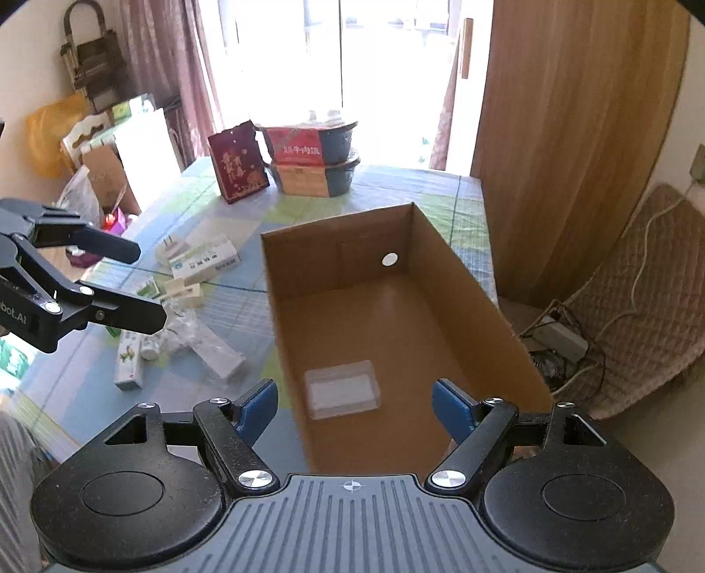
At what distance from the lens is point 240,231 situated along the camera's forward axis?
2.017 feet

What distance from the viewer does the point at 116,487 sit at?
0.045m

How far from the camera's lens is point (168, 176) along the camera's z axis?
138.5 centimetres

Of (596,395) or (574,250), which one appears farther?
(574,250)

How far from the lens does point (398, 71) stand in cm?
141.8

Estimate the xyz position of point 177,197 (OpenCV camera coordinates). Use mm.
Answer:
(-435, -274, 718)

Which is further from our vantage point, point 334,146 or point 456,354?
point 334,146

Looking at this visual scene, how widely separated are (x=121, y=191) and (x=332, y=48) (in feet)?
4.084

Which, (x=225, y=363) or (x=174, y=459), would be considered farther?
(x=225, y=363)

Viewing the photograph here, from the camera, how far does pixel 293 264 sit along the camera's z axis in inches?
17.69

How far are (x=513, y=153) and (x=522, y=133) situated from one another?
5.7 cm

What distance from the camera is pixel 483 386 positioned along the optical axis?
36.1 centimetres

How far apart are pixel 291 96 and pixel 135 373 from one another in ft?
6.023

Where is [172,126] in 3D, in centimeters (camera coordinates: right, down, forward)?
(-98.6, -100.2, 143.9)

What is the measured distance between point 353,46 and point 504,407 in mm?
1896

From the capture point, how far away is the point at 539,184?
2.265ft

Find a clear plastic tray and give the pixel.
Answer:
(341,393)

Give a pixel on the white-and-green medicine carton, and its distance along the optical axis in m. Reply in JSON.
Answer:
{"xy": [205, 260], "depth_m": 0.532}

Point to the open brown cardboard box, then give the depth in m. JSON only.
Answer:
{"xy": [396, 318], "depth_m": 0.468}

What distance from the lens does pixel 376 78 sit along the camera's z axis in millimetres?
1474
